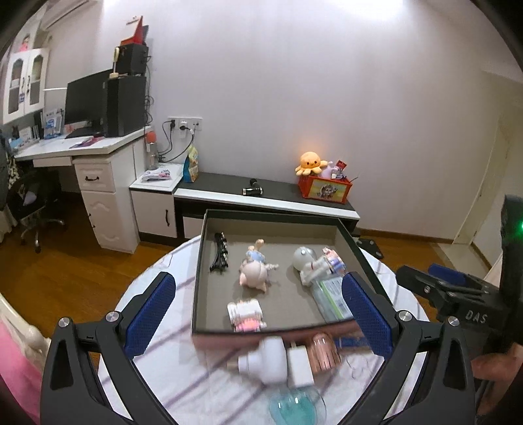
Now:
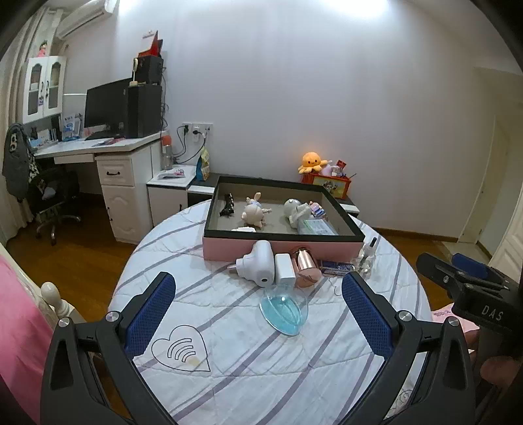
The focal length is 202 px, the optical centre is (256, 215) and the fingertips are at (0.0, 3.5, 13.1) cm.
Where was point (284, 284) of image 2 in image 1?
[299, 386]
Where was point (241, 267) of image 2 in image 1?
[245, 370]
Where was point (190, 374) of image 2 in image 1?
out of view
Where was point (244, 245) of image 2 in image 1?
[248, 339]
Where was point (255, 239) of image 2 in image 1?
[262, 337]
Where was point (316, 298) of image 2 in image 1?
[333, 387]
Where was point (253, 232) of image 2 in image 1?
[260, 329]
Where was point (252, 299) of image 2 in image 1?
[261, 402]
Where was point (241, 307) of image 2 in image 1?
[248, 412]
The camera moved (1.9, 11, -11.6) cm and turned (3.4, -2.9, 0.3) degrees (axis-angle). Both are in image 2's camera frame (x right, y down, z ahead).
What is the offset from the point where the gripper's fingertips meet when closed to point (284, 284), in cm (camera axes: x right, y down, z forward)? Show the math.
Same point in image 1: (299, 386)
Lens distortion: too large to triangulate
Estimated depth ≈ 26.3 cm
Right of the camera ≈ 3.8 cm
Down from the camera ≈ 9.4 cm
From the fingertips = (right, down, depth) - fingertips = (3.8, 9.4, 26.3) - (0.0, 3.5, 13.1) = (3.8, 5.9, 13.2) cm
Between the fingers? no
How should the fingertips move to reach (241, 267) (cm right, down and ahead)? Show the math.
Same point in image 1: (245, 370)
Lens distortion: too large to triangulate
Estimated depth ≈ 28.3 cm
Right of the camera ≈ -2.3 cm
Down from the camera ≈ 7.6 cm
From the fingertips = (right, down, depth) - fingertips = (-2.3, 7.6, 28.3) - (0.0, 3.5, 13.1) = (-2.3, 4.1, 15.2) cm
Between the fingers? no
